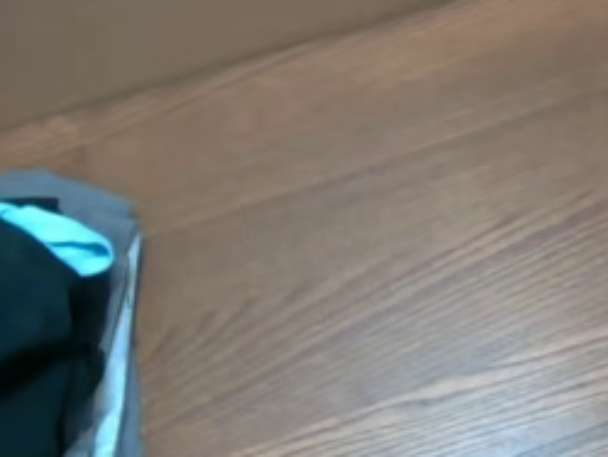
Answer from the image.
Q1. Tell me the distance from the viewpoint to the spot at [1, 123]. Use meters.
A1. Approx. 0.777 m

Q2. Tell me the distance from the viewpoint to the spot at [455, 54]. Use meters.
A2. Approx. 0.768 m

Q3. Tell me the distance from the viewpoint to the spot at [282, 111]. Use meters.
A3. Approx. 0.754 m

Q4. Tell me the distance from the viewpoint to the spot at [264, 316]. Use meters.
A4. Approx. 0.642 m

